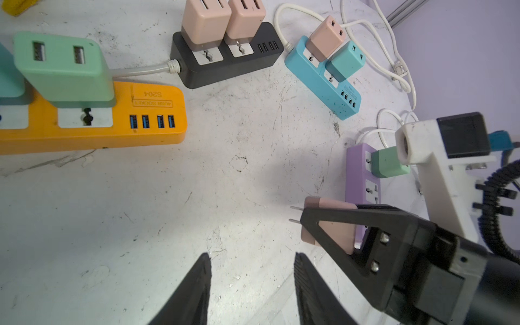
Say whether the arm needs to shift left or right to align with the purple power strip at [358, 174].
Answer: right
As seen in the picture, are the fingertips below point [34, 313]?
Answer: no
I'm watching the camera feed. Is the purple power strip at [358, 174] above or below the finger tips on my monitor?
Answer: above
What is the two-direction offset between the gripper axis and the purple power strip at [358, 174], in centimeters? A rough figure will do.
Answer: right by 18 cm, then down by 7 cm
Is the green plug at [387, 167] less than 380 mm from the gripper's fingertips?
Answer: yes
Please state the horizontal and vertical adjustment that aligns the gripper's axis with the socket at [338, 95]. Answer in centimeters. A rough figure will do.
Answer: right by 15 cm, then up by 4 cm
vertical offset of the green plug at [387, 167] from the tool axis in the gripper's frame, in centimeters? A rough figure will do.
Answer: down by 5 cm
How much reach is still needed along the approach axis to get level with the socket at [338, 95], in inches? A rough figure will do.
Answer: approx. 11 in
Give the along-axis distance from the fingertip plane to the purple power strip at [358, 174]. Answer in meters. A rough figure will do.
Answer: approx. 0.20 m
